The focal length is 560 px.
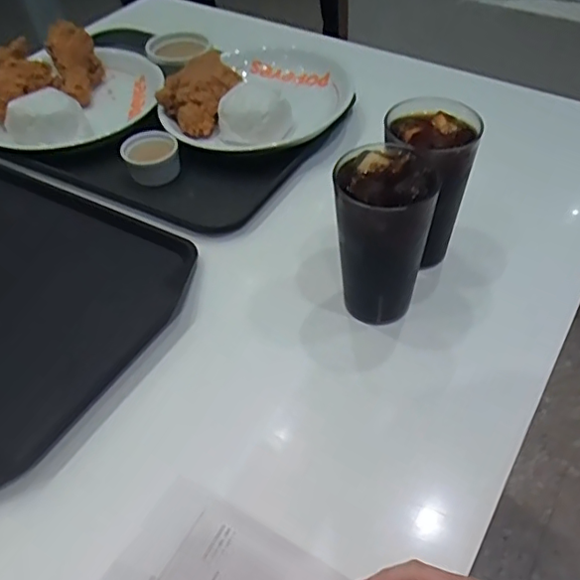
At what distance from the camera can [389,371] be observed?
43.7 cm

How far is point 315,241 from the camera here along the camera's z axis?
538mm

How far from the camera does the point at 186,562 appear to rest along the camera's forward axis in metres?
0.31

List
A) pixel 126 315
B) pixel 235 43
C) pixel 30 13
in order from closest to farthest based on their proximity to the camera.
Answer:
pixel 126 315
pixel 235 43
pixel 30 13

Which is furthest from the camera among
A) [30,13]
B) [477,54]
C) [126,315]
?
[30,13]

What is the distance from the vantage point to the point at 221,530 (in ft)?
1.06

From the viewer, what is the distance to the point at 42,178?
1.992 ft

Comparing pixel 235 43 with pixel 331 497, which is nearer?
pixel 331 497

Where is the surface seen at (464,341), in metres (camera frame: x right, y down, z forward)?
(0.147, 0.043, 0.455)

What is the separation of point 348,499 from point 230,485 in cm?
9.1

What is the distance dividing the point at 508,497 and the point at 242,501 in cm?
113.7

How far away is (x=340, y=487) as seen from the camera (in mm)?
421

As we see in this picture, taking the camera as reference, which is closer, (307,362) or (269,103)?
(307,362)

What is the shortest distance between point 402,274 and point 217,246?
183 millimetres

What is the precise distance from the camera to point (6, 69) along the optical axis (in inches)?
26.23

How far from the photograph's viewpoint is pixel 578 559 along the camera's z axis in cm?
123.6

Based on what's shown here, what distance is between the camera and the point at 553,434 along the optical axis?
1.46 meters

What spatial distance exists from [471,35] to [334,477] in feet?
4.17

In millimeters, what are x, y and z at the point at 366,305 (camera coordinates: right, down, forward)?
(63, 13, 450)

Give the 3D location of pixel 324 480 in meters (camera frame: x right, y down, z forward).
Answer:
(0.027, 0.148, 0.423)

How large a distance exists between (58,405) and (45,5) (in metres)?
2.08

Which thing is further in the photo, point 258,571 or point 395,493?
point 395,493

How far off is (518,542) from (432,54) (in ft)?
4.12
